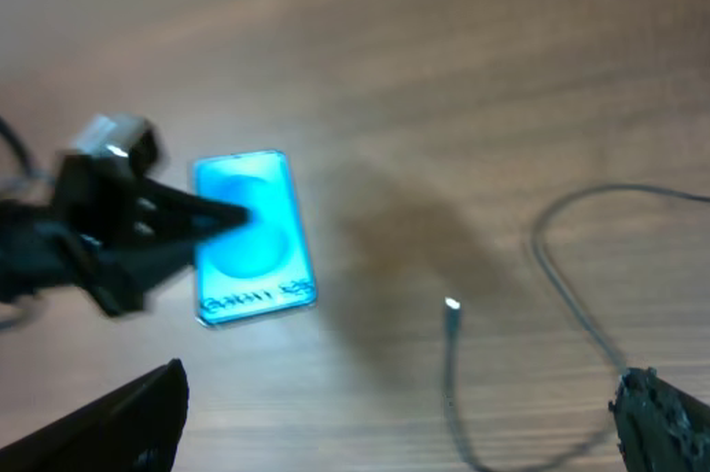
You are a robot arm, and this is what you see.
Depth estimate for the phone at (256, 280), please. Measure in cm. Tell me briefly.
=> It's roughly 28.1 cm from the lens.
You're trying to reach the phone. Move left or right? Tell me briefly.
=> Hmm, left.
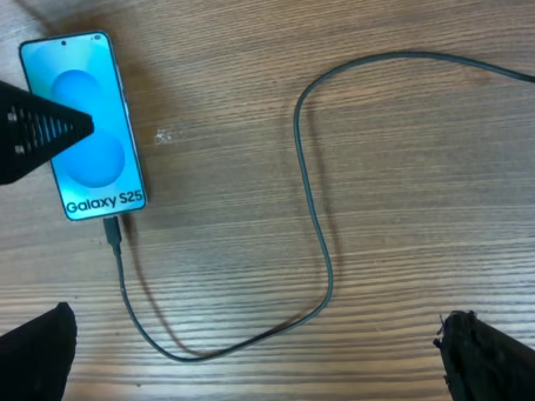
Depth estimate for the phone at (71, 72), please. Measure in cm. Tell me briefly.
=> It's roughly 29.3 cm from the lens.
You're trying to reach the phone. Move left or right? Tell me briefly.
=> Hmm, left.
